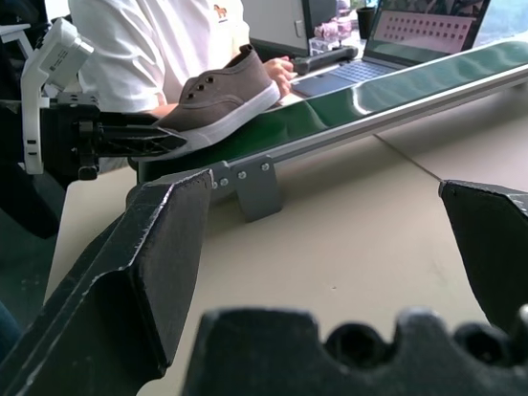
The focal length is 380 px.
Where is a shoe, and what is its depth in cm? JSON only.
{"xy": [220, 99], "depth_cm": 36.7}
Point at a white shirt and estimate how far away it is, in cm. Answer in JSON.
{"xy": [160, 30], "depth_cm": 73.2}
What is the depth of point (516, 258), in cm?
7.2
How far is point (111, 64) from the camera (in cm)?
65.9
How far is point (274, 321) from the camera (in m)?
0.050
